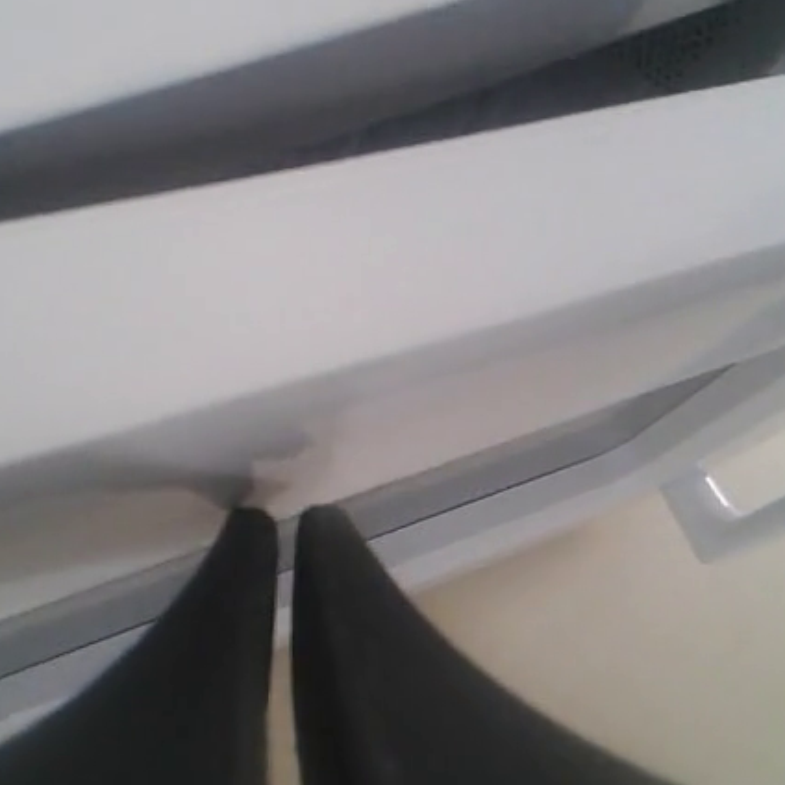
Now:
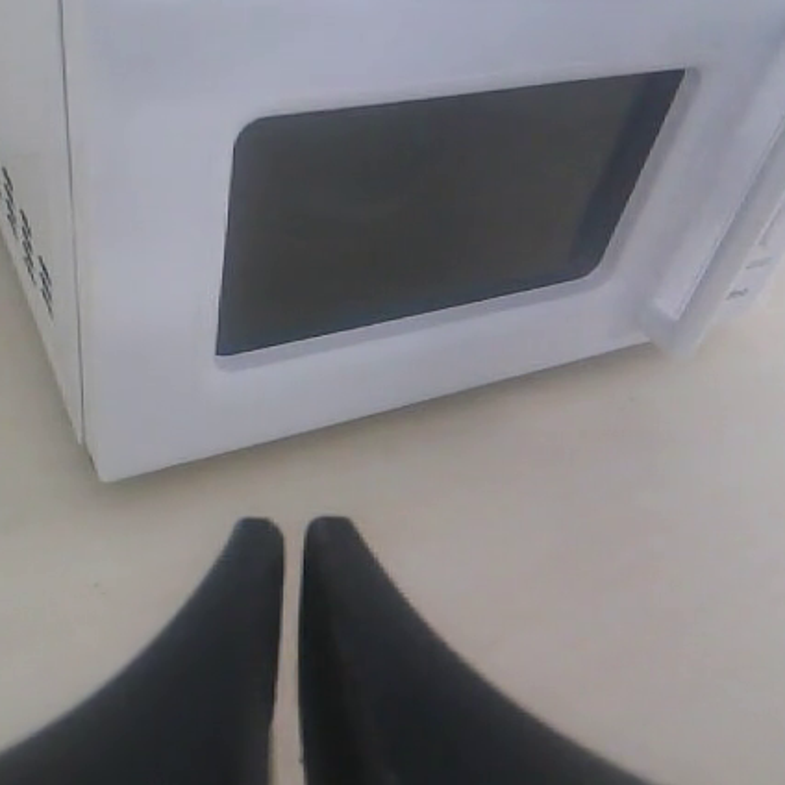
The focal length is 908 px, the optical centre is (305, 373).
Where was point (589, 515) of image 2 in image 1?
hidden
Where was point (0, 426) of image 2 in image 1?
out of view
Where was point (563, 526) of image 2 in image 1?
hidden
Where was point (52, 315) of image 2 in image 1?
out of view
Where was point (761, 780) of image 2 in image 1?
out of view
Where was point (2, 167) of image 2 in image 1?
out of view
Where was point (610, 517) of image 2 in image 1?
hidden
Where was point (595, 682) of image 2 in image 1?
out of view
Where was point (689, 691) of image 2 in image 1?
out of view
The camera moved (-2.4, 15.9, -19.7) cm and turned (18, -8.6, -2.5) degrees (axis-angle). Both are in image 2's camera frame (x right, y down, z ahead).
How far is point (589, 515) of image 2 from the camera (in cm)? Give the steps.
Match in image 1: hidden, so can't triangulate
Depth by eye ≈ 45.3 cm
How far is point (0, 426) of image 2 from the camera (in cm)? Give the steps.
Match in image 1: out of view, so can't triangulate
Depth by eye ≈ 45.5 cm
